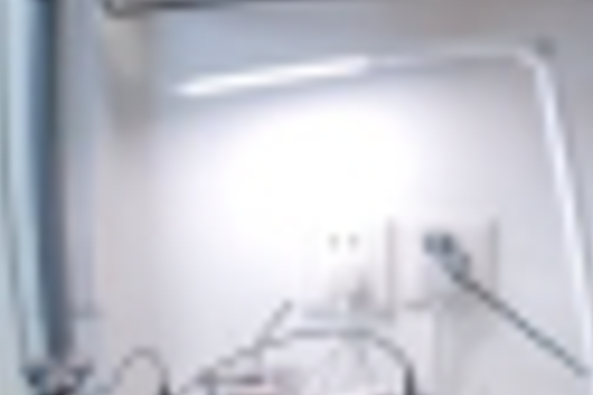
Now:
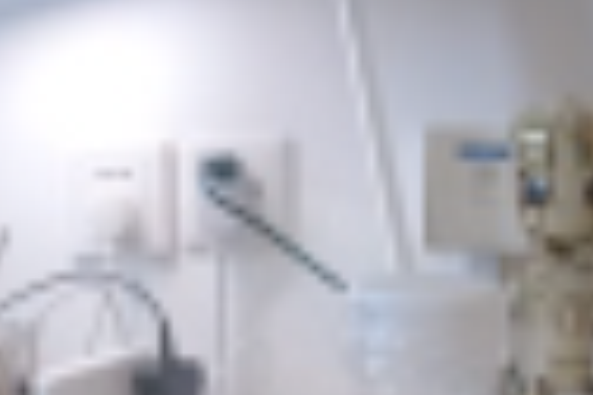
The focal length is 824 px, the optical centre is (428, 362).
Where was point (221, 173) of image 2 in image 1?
[441, 247]
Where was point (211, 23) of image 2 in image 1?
[428, 122]
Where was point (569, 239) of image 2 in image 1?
out of view
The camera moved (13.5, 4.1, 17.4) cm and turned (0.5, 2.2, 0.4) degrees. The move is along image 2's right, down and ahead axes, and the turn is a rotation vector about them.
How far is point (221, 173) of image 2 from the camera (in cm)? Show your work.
Match in image 1: (441, 247)
Lens distortion: too large to triangulate
Depth by eye ≈ 58.8 cm
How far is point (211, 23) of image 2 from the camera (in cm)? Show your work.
Match in image 1: (428, 122)
Lens distortion: too large to triangulate
Depth by eye ≈ 57.7 cm
